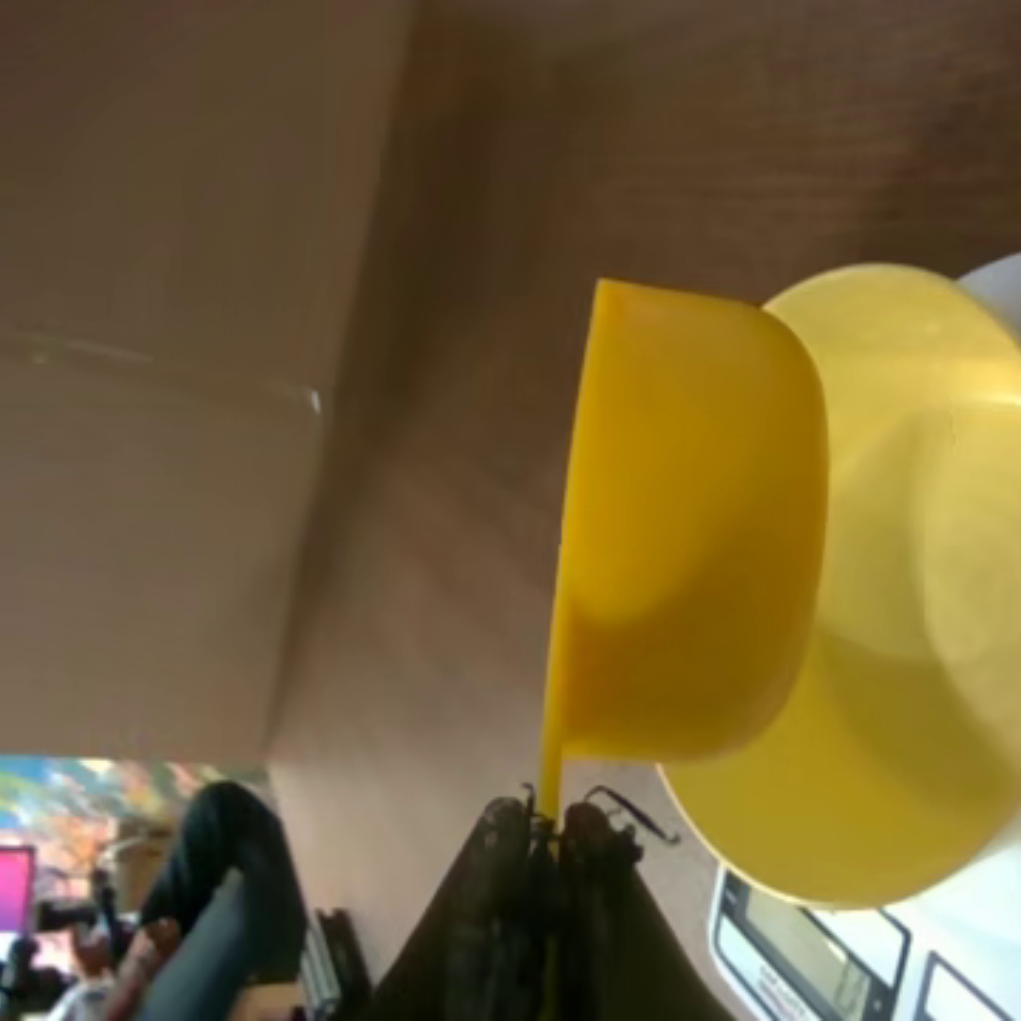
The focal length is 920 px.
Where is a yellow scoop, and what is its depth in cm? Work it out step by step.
Pixel: (696, 458)
Edge pixels: (669, 761), (715, 298)
Size in pixels = sqrt((715 - 669)**2 + (761 - 298)**2) = 465 px
True size ~ 5.4 cm
Distance from the camera = focal length * true size / size in pixels = 920 * 5.4 / 465 = 10.7 cm
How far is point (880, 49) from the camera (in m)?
0.30
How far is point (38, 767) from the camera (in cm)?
235.0
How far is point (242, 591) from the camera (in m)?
0.94
